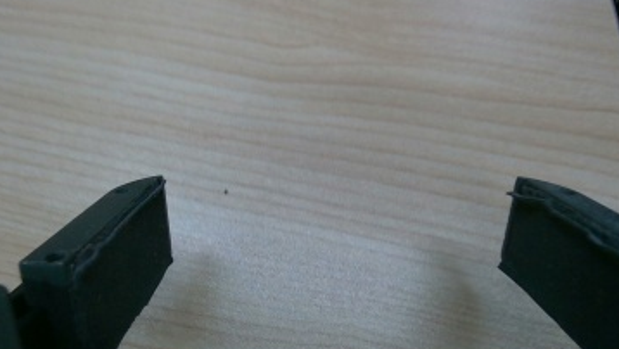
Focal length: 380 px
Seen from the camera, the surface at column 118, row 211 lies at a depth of 73 millimetres.
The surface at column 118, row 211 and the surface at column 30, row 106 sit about 100 millimetres from each other.
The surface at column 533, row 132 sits 138 millimetres from the camera.
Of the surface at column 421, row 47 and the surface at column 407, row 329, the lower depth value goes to the surface at column 407, row 329.
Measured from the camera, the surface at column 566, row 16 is 169 millimetres away.
